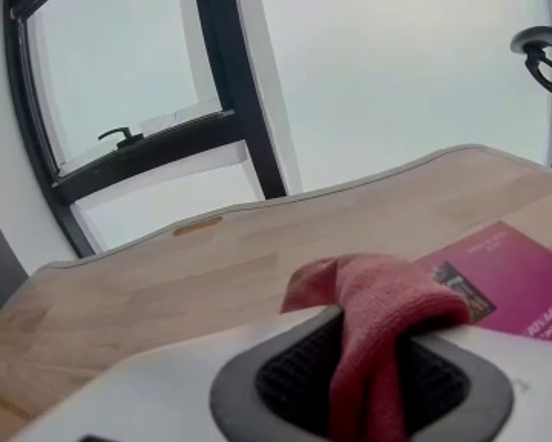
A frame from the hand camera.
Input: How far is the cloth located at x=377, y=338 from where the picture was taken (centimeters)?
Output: around 7.2 centimeters
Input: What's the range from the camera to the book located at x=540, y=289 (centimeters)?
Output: around 7.5 centimeters
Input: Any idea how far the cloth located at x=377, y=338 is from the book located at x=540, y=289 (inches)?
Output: around 4.4 inches
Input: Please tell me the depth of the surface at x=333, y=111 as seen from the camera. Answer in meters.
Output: around 0.780 meters
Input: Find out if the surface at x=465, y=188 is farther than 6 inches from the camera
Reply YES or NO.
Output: YES
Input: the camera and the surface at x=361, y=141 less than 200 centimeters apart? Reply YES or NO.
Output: YES
